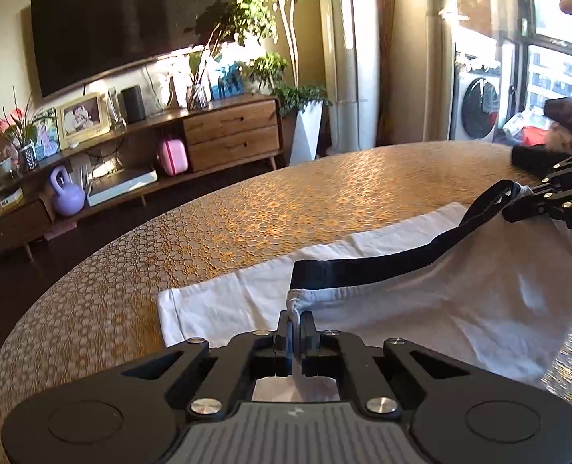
The surface at column 506, row 127 farther than the surface at column 394, row 52 by? A rough figure will do. Don't use digits.
=> Forty-five centimetres
Where along the depth axis is the surface at column 173, row 156, counting from the camera? A rough figure will do. Don't use digits.
=> One hundred thirty-five centimetres
Looking at this photo, is the surface at column 54, row 239 farther from the camera than the surface at column 229, row 325?
=> Yes
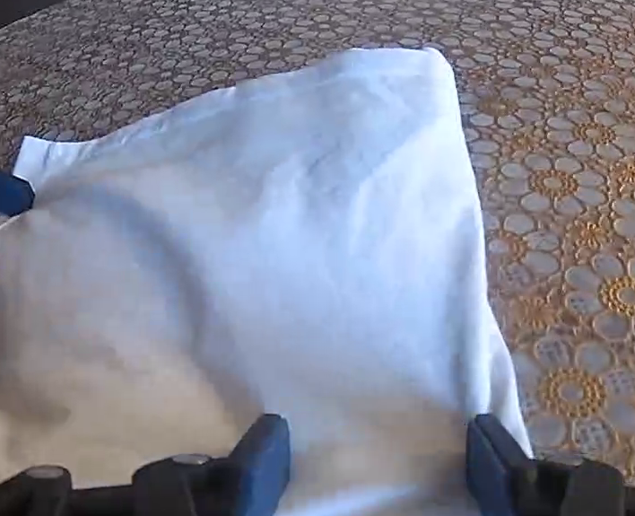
The surface at column 509, row 242 farther than the surface at column 320, row 255 by? A rough figure will do. Don't use digits.
=> Four centimetres
Where along the depth axis is the surface at column 250, row 375, counting from the camera? A rough figure will do. Don't use digits.
=> Seventeen centimetres
Looking at this photo, is the surface at column 143, row 172 farther from the camera than the surface at column 320, row 467?
=> Yes
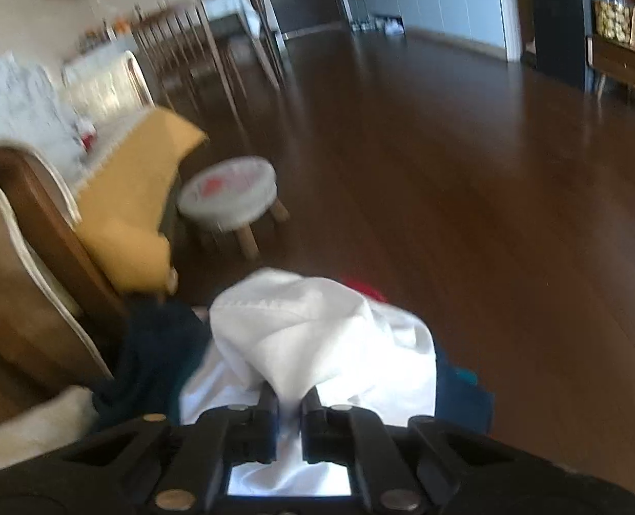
The surface at column 470, row 98 farther than the surface at column 7, row 191 by? A rough figure will do. Don't use digits.
=> One hundred eighteen centimetres
Where along the depth axis is the surface at column 62, row 189, counting from the camera? A rough figure will do. Don't use digits.
=> Thirty-nine centimetres
Looking at this photo, is the surface at column 51, row 24 farther from the camera than the surface at column 593, row 223?
=> Yes
